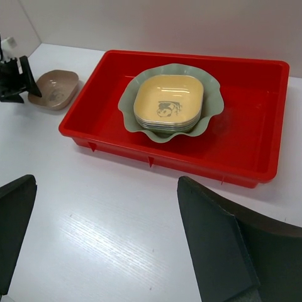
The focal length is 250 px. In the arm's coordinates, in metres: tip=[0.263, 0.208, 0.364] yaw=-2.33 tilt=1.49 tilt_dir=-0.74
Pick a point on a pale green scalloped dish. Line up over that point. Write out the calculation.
Pale green scalloped dish: at (129, 107)
Where the gripper would land: (163, 272)
Offset right in the picture ≈ -0.034 m
Offset up in the picture ≈ 0.338 m
Picture right, in the arm's axes = (cos(yaw), sin(yaw)) = (cos(-2.33), sin(-2.33)) = (-0.688, -0.725)
Picture up, in the arm's axes = (-sin(yaw), cos(yaw)) = (0.725, -0.688)
Move = offset right · picture right + offset up · picture up = -0.034 · (-0.688, -0.725) + 0.338 · (0.725, -0.688) = (0.268, -0.208) m
Target = tip + move = (0.263, 0.208) + (0.268, -0.208) = (0.531, 0.000) m
Distance to move = √(0.268² + (-0.208)²) = 0.339 m
Lined up to begin with (within 0.02 m)? 0.339 ≥ 0.02, so no
